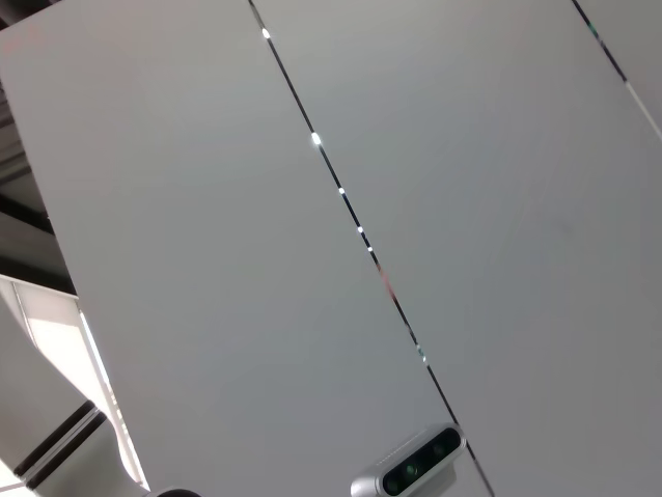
How much distance separates the camera from the point at 76,355, in cm?
361.1cm.

I'm wondering how far the point at 217,371 is from the point at 76,355. Use cm.
308.5cm.

The point at 237,408 — depth, in cm?
83.1cm.

Depth to the point at 117,34, please. Use cm.
97.4cm.

